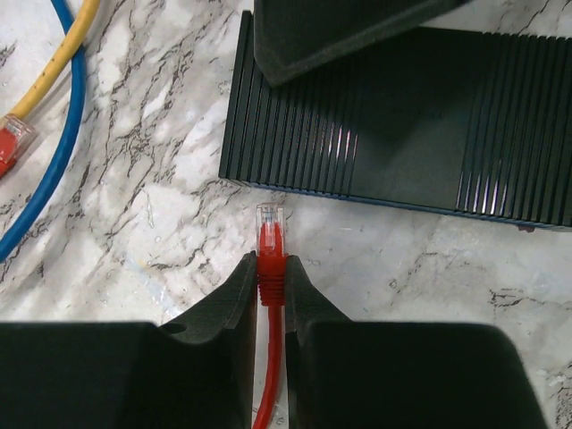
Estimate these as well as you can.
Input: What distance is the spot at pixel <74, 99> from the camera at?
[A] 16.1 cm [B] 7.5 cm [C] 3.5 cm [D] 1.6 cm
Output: A
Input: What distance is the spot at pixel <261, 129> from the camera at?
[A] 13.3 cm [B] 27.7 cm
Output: A
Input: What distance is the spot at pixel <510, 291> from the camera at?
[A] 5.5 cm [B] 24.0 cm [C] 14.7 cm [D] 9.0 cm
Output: C
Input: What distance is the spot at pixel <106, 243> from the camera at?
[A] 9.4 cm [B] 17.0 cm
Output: B
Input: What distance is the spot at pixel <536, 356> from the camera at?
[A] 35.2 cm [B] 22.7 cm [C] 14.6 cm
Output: C
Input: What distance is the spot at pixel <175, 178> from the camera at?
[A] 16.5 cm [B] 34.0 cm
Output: A
